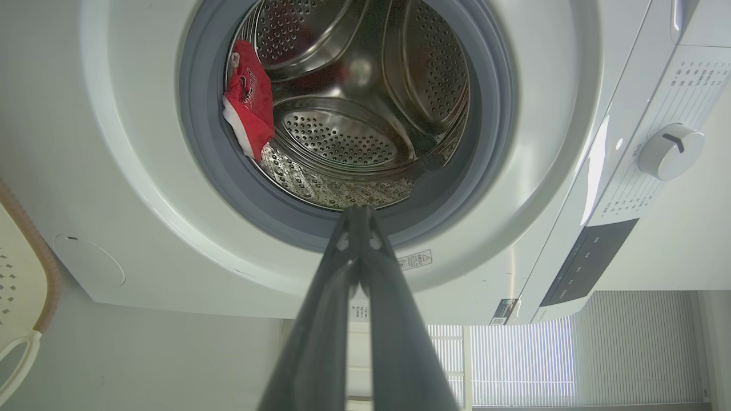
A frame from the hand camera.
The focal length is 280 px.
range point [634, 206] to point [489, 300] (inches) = 8.5
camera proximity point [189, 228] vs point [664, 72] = point [664, 72]
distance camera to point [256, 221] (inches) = 14.6
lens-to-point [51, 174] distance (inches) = 13.0
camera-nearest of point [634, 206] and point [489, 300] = point [634, 206]
